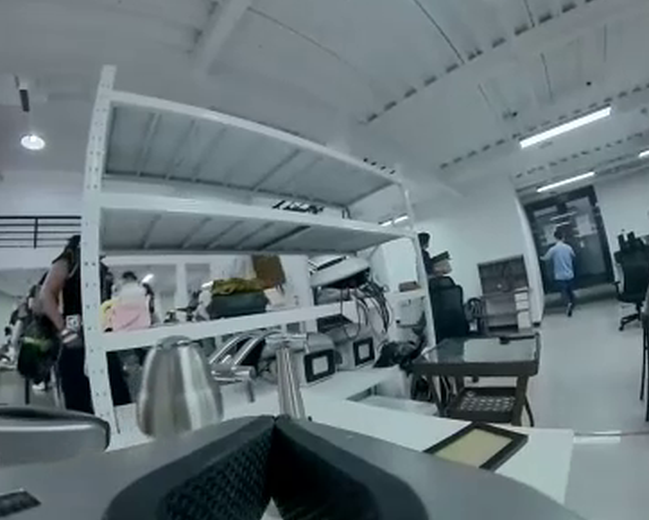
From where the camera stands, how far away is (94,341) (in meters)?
0.529

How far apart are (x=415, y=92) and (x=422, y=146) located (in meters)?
1.103

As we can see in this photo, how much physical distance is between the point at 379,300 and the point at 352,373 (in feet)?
1.391

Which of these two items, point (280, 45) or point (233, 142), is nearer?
point (233, 142)

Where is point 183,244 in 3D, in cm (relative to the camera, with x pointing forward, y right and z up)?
(128.3, -72.7, 8.7)

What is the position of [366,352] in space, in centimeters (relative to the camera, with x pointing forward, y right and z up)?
(156.9, 26.0, -54.6)

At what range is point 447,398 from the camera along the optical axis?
1.894 meters

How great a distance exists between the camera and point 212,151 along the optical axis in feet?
3.946

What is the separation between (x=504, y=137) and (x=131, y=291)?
4.463 meters

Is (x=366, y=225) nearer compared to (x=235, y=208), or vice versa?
(x=235, y=208)

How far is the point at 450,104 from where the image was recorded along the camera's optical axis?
263.6 cm

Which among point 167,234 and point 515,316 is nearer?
point 167,234

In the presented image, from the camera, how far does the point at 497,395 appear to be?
137.5cm

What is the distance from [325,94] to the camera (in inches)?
90.35

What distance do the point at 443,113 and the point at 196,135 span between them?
2.780 m

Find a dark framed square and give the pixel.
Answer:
(481, 445)

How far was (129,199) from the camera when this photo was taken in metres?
0.685

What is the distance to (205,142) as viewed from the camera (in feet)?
3.689
